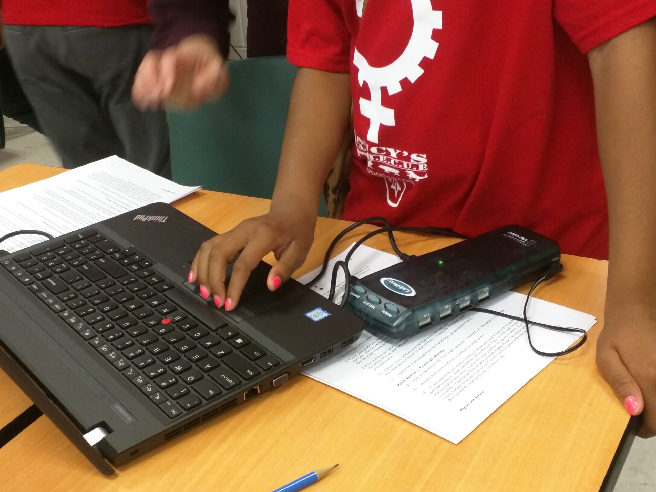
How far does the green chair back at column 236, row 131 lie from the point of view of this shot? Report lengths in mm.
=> Somewhere near 1304 millimeters.
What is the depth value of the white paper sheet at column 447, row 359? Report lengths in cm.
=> Looks like 78 centimeters.
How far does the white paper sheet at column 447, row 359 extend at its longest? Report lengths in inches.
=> 10 inches, roughly.
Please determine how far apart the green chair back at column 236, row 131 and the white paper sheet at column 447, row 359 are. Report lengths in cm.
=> 63 centimeters or so.
